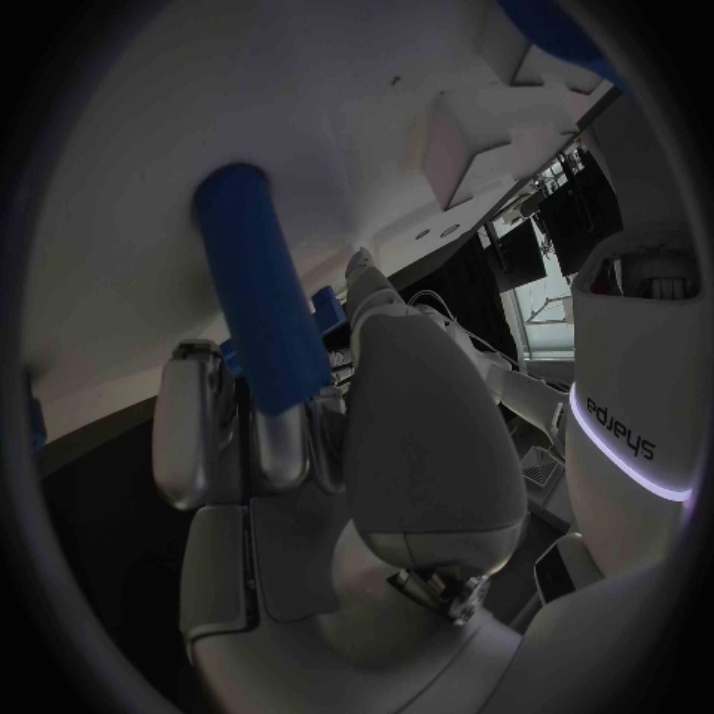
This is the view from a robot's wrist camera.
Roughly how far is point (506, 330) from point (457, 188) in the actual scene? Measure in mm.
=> 1557 millimetres.
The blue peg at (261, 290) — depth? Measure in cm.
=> 3.1 centimetres.
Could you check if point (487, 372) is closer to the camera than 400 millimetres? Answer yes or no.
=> No.
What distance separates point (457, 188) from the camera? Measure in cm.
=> 6.1 centimetres.
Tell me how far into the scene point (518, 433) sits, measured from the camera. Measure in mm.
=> 2241 millimetres.
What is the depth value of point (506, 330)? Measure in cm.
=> 119.1 centimetres.
